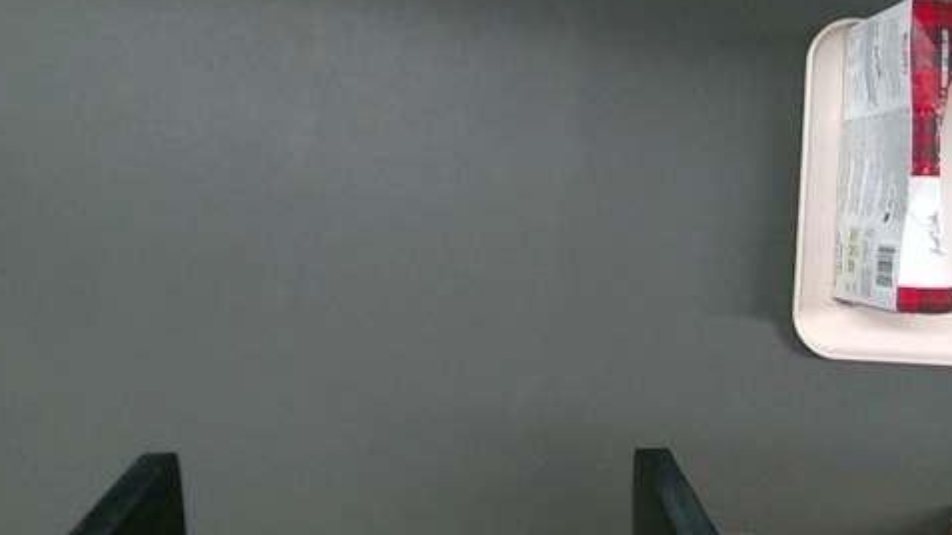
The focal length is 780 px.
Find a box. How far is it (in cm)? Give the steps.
Pixel: (901, 156)
Edge pixels: (892, 312), (909, 1)
Size in the image = sqrt((909 - 892)^2 + (312 - 1)^2) = 311 px
Physical size ≈ 20.9 cm
Distance = focal length * physical size / size in the image = 780 * 20.9 / 311 = 52.4 cm
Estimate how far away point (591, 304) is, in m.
0.614
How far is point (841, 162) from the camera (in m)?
0.610
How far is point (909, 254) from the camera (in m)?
0.515
